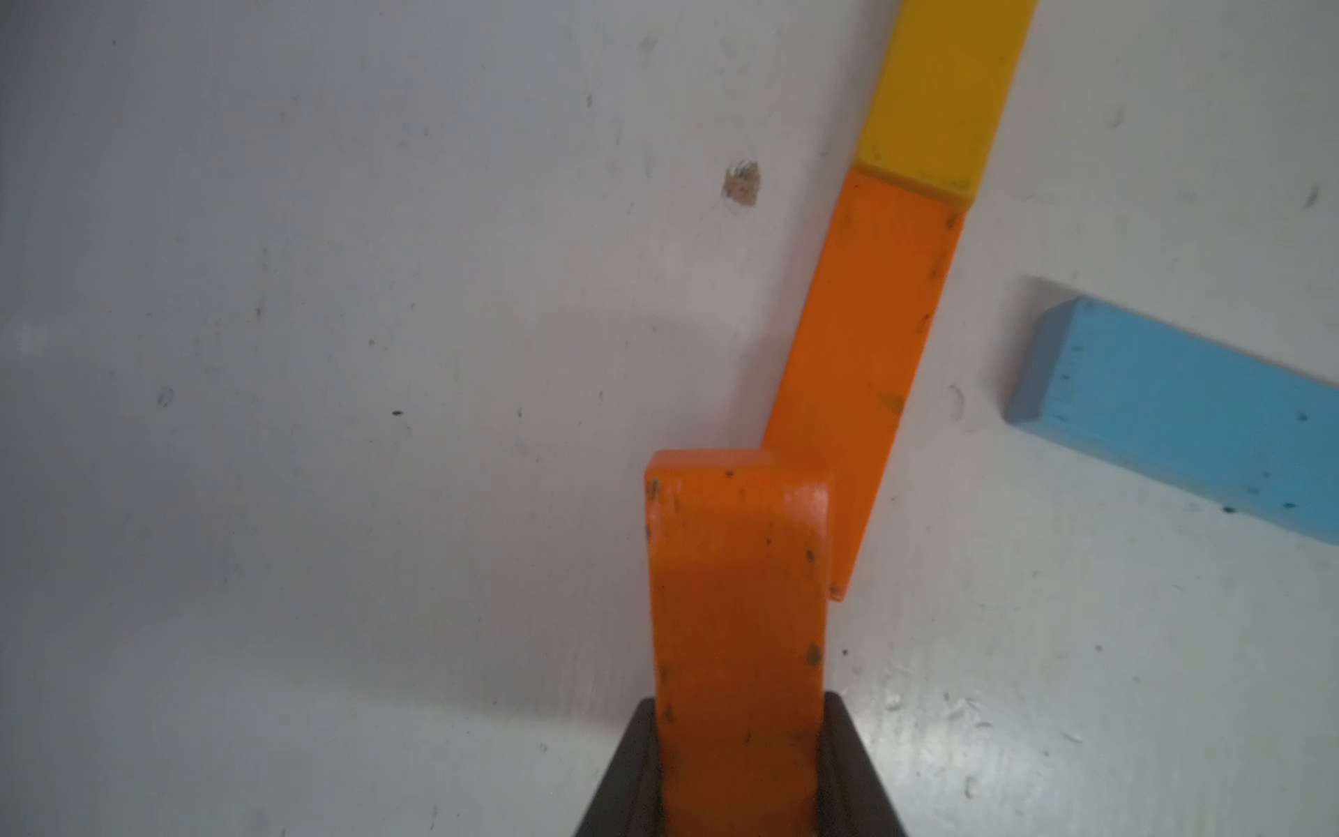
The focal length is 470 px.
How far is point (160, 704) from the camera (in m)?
0.126
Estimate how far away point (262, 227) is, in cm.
12.6
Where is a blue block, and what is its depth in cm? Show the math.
Location: (1146, 396)
Endpoints: (1170, 483), (1220, 345)
Size in the image = sqrt((1220 - 1170)**2 + (483 - 345)**2) = 147 px
True size ~ 3.2 cm
Distance = focal length * true size / size in the image = 470 * 3.2 / 147 = 10.2 cm
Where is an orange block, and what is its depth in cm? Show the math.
Location: (736, 667)
Endpoints: (654, 643), (823, 643)
Size in the image = 823 - 654 = 169 px
True size ~ 2.5 cm
Distance = focal length * true size / size in the image = 470 * 2.5 / 169 = 7.0 cm
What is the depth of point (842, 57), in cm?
12.0
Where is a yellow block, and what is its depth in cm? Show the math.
Location: (927, 137)
Endpoints: (884, 68), (1003, 105)
Size in the image = sqrt((1003 - 884)**2 + (105 - 68)**2) = 125 px
True size ~ 2.7 cm
Distance = focal length * true size / size in the image = 470 * 2.7 / 125 = 10.2 cm
